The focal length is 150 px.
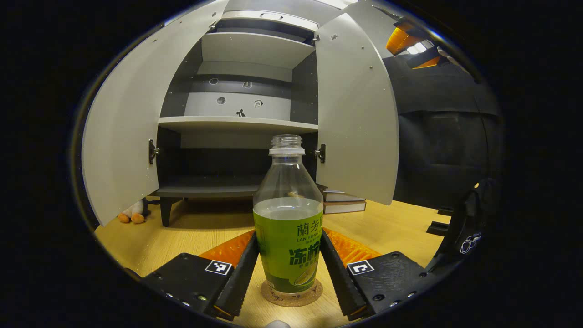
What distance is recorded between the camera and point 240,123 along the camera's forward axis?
327 mm

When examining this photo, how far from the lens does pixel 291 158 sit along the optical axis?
0.357 ft

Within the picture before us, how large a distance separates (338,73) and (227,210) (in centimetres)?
61.2

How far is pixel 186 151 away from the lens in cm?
45.9

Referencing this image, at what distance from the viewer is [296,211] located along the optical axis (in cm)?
9.3

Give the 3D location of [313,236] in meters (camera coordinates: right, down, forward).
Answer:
(0.017, 0.061, 0.097)

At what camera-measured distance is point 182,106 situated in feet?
1.333

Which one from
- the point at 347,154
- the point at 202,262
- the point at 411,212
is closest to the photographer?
the point at 202,262

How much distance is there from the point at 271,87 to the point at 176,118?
20.03 inches

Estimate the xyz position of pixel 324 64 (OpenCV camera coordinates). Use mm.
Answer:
(111, -386, 372)

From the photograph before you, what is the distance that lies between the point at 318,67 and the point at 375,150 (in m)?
0.399

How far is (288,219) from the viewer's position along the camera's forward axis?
0.090 m

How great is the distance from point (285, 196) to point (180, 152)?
21.86 inches

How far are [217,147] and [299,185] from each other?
51.3 cm

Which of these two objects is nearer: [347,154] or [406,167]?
[347,154]

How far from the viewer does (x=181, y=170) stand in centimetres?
45.2

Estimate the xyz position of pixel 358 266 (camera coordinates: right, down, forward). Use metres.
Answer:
(0.042, 0.072, 0.063)

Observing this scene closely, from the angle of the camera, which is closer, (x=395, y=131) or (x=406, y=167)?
(x=395, y=131)

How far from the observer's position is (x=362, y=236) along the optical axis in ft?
1.010

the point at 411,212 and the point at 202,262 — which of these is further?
the point at 411,212

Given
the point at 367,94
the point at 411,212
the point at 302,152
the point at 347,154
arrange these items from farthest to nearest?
the point at 411,212, the point at 347,154, the point at 367,94, the point at 302,152

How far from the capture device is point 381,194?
23.7cm

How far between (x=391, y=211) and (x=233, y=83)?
35.57 inches
